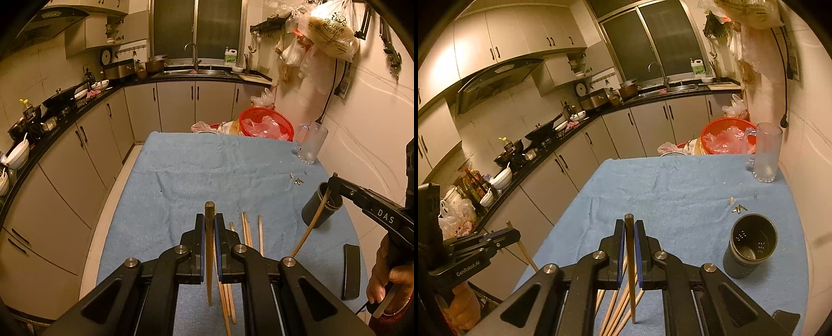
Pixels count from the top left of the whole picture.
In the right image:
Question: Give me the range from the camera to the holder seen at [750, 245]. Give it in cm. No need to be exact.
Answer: 21 cm

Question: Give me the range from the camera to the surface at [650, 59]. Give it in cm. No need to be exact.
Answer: 147 cm

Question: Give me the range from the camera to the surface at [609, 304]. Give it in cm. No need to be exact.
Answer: 24 cm

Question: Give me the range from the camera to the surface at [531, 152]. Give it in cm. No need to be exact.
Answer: 102 cm

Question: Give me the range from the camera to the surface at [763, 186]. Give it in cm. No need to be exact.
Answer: 31 cm

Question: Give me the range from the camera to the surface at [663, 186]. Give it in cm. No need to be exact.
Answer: 45 cm

